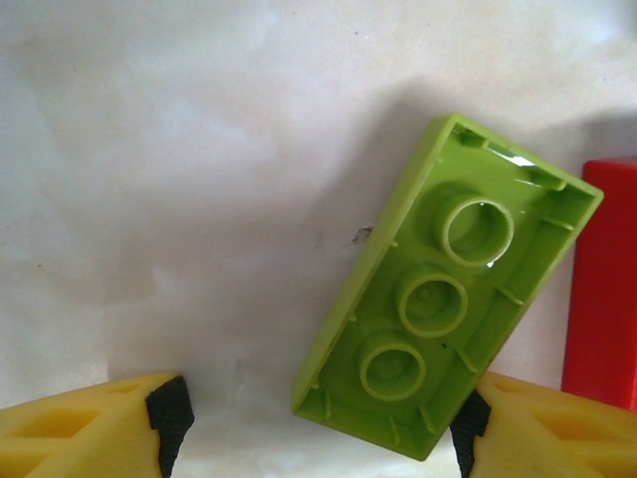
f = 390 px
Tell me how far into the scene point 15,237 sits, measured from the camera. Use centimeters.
Approximately 8 centimeters

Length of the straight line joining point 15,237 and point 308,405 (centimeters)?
Approximately 7 centimeters

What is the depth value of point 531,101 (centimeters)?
Approximately 8 centimeters

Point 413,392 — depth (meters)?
Approximately 0.08 meters

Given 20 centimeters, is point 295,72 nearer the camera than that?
Yes

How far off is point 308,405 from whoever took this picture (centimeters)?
Approximately 8 centimeters

